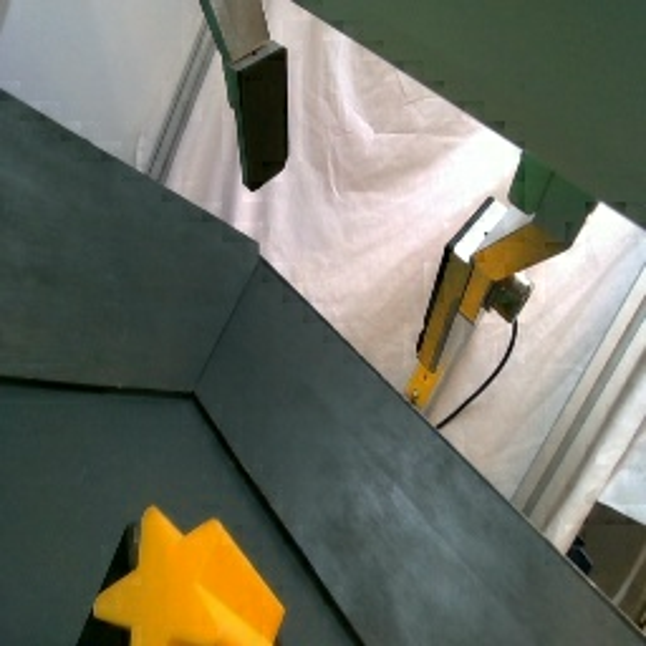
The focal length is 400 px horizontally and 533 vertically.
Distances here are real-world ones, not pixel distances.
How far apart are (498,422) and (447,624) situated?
241mm

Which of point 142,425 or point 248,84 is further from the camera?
point 142,425

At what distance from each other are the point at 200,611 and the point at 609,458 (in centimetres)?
49.0

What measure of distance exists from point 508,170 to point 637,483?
0.361 meters

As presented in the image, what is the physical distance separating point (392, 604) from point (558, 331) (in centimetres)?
34.9

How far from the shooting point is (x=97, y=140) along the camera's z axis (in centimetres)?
92.4

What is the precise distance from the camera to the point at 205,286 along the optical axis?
562mm

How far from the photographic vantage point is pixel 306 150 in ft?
2.663

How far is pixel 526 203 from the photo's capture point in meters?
0.094

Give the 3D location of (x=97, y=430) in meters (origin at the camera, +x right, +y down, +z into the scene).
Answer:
(-0.211, 0.076, 0.380)

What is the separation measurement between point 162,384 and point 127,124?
27.35 inches

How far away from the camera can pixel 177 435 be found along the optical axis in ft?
1.489

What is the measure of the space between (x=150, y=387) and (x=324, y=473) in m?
0.220

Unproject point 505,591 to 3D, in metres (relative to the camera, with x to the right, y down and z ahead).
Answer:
(0.192, 0.201, 0.395)

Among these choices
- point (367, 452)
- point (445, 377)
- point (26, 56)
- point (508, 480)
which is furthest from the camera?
point (26, 56)

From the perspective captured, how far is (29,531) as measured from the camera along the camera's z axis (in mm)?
270

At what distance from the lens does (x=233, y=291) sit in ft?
2.004

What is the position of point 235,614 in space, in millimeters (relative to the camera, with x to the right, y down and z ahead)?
(-38, 103, 186)

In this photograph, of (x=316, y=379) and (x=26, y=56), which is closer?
(x=316, y=379)

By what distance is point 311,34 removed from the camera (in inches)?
32.95

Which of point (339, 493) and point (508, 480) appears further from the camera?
point (508, 480)

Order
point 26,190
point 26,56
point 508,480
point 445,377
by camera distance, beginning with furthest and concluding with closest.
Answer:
point 26,56
point 445,377
point 508,480
point 26,190

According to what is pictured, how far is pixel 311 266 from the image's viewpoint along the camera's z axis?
0.758 m
